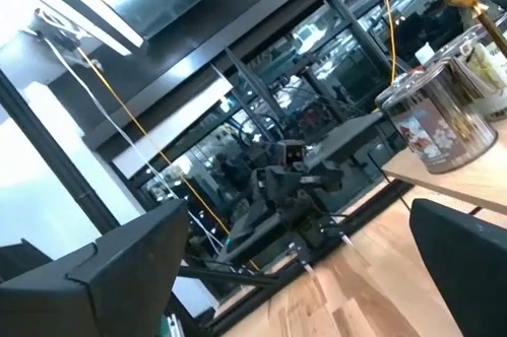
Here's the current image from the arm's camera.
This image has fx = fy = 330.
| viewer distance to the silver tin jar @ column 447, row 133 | 32.1 centimetres |
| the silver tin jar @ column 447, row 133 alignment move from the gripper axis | right 15.9 centimetres / down 3.7 centimetres |
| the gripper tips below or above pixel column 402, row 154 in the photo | below |
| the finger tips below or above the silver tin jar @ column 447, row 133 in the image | below |
